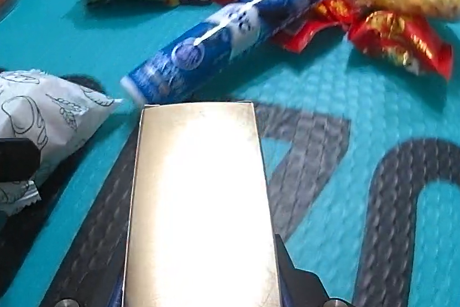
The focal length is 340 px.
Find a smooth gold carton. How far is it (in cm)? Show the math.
Position in the image: (203, 244)
Edge pixels: (127, 244), (274, 241)
Size in the image = √((274 - 127)² + (244 - 241)²) = 147 px
Actual size ≈ 4.3 cm
Distance = focal length · actual size / size in the image = 340 · 4.3 / 147 = 9.9 cm
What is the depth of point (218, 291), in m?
0.086
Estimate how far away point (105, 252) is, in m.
0.141
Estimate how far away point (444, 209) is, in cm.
12.5
